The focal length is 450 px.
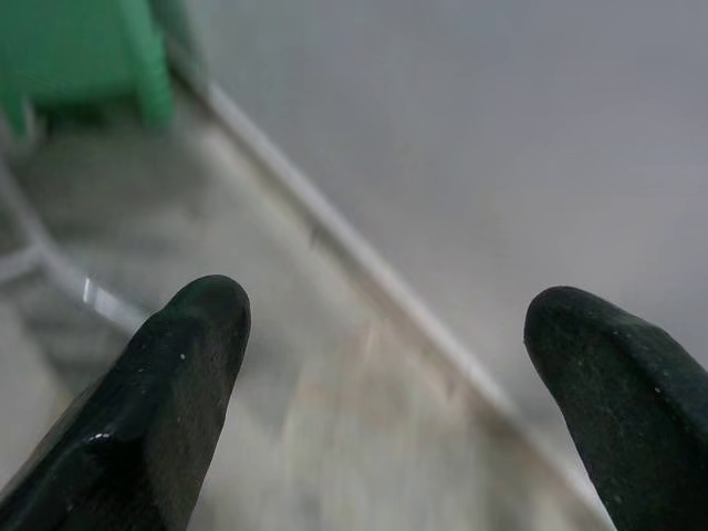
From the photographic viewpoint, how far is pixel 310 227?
91.7 centimetres

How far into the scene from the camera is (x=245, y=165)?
98.5 cm

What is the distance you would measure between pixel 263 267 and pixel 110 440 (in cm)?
83.3

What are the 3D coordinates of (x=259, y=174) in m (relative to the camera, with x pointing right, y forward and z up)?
(-0.212, 0.961, 0.195)

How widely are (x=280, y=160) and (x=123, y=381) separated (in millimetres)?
857

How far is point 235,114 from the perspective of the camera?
91.0 cm

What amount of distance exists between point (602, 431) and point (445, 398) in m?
0.774

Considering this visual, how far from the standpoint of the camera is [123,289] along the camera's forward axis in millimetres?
799

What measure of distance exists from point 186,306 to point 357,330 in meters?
0.773

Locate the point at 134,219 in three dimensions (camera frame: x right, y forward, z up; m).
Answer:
(-0.434, 0.867, 0.089)

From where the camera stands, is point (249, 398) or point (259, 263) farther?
point (259, 263)

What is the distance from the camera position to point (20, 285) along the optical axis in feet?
2.516

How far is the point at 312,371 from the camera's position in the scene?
0.793 meters

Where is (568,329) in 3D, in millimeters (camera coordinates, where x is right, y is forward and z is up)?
(40, 87, -12)

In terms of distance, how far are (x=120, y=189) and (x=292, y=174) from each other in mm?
350

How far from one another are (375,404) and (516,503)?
0.293 metres

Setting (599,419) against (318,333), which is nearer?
(599,419)

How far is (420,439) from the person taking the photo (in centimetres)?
77.0

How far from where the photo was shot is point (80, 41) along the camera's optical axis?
2.631 ft

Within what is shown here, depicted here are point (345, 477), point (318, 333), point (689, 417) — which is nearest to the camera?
point (689, 417)

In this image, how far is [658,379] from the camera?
64mm

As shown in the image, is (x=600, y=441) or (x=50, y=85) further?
(x=50, y=85)

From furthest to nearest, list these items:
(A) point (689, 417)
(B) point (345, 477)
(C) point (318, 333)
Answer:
(C) point (318, 333) > (B) point (345, 477) > (A) point (689, 417)
